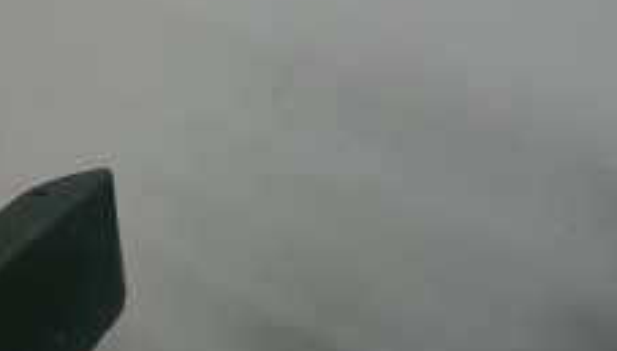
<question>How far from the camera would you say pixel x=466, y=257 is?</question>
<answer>The estimated depth of pixel x=466, y=257 from the camera is 11.9 cm.</answer>
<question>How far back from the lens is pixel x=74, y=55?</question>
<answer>The depth of pixel x=74, y=55 is 15.9 cm.</answer>
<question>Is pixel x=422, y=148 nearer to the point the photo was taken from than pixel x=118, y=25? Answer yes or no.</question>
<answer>Yes</answer>
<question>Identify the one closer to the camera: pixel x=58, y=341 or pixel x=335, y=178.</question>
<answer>Between pixel x=58, y=341 and pixel x=335, y=178, the lens is nearest to pixel x=58, y=341.</answer>
